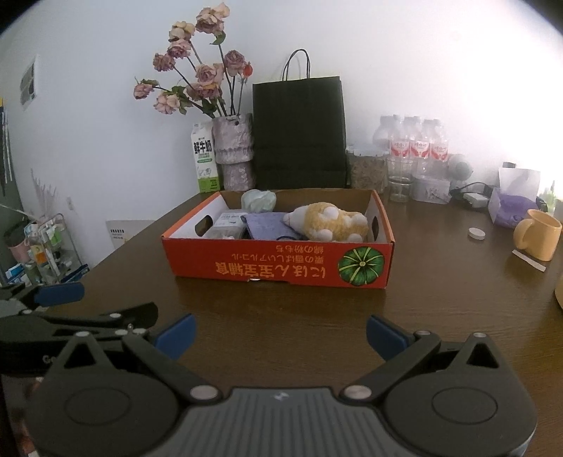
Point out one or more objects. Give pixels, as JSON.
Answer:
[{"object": "yellow mug", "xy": [536, 233]}]

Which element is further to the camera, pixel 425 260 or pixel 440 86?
pixel 440 86

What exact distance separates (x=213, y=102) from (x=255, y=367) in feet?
2.411

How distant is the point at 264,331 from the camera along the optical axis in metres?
0.295

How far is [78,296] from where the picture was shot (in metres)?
0.200

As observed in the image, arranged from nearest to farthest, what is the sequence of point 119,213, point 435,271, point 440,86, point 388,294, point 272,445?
point 272,445, point 388,294, point 435,271, point 440,86, point 119,213

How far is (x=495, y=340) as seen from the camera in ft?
0.734

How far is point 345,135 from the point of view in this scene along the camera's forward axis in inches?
26.59

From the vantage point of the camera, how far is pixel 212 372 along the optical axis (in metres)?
0.246

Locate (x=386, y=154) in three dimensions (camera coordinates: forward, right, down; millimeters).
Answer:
(628, 280, -266)

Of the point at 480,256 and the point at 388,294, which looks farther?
the point at 480,256

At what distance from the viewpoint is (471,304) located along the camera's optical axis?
284 millimetres

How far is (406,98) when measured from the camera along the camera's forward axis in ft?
1.991

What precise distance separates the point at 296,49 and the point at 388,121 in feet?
1.180

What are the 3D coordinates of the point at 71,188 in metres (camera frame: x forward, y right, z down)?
(1.182, -1.284, -0.396)

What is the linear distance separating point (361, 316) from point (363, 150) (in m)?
0.497

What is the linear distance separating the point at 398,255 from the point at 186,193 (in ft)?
2.803

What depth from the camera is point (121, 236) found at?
1.235 meters
